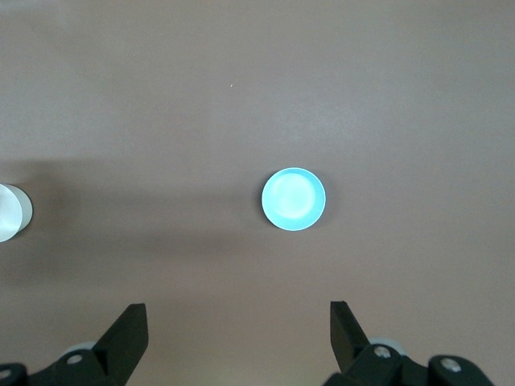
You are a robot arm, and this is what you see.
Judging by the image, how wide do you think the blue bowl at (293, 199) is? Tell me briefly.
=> From the image, the width of the blue bowl at (293, 199) is estimated at 12.5 cm.
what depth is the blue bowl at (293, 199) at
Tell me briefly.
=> Relative to the camera, the blue bowl at (293, 199) sits at a depth of 62.2 cm.
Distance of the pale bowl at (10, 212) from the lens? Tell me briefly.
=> From where the picture was taken, the pale bowl at (10, 212) is about 59.3 cm away.
